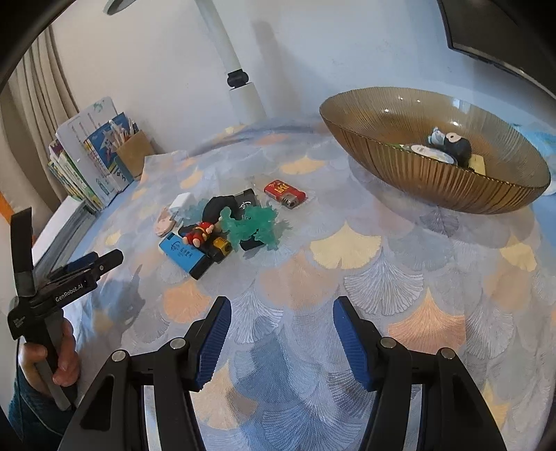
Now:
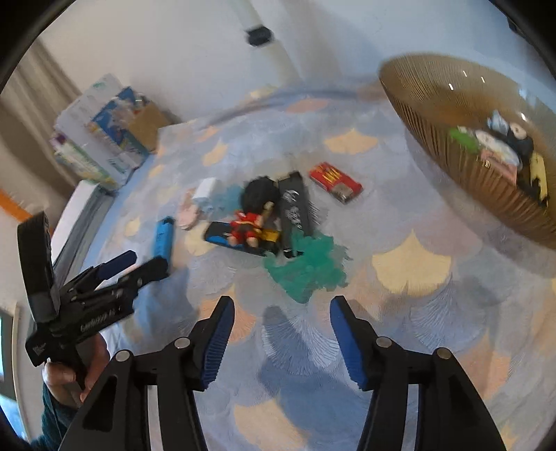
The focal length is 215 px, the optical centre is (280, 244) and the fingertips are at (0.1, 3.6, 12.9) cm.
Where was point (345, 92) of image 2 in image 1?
[303, 127]
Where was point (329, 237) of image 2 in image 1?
[273, 232]
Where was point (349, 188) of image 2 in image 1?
[294, 196]
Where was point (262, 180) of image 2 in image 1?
[222, 197]
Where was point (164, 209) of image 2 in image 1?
[144, 223]
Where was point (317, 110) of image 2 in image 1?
[278, 142]
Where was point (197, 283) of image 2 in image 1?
[164, 276]
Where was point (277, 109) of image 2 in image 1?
[246, 143]
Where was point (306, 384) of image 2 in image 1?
[252, 352]
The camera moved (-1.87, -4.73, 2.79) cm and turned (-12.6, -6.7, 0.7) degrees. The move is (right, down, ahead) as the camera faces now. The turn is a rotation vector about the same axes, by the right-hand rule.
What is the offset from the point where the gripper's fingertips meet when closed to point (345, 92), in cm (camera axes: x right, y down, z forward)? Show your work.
In image 1: (303, 127)
Lens distortion: too large to triangulate
Estimated depth ≈ 21.7 cm
Right of the camera ≈ 8.5 cm
Down from the camera ≈ -19.9 cm
Offset = (right, down, depth) − fingertips = (8.5, -19.9, 21.7) − (0.1, 3.6, 12.9) = (8.4, -23.5, 8.8) cm
Between the fingers? no
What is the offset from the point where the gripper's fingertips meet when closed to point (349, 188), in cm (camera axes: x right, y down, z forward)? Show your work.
In image 1: (294, 196)
Lens distortion: small
With the camera's turn undone = (294, 196) rotated by (12.6, 6.7, -0.7) degrees = (321, 141)
Shift in y = 141 − 188 = -47 px
Pixels from centre = 141 − 244 = -103 px
Depth = (focal length × move down − pixels from centre × move ahead) / shift = (215 × (-4.73) − (-103) × 2.79) / (-47) = (-1016.95 − (-287.37)) / (-47) = -729.58 / (-47) = 15.5 cm
Right of the camera ≈ 5.3 cm
Down from the camera ≈ -4.3 cm
Offset = (right, down, depth) − fingertips = (5.3, -4.3, 15.5) − (0.1, 3.6, 12.9) = (5.2, -7.9, 2.6) cm
Between the fingers? no
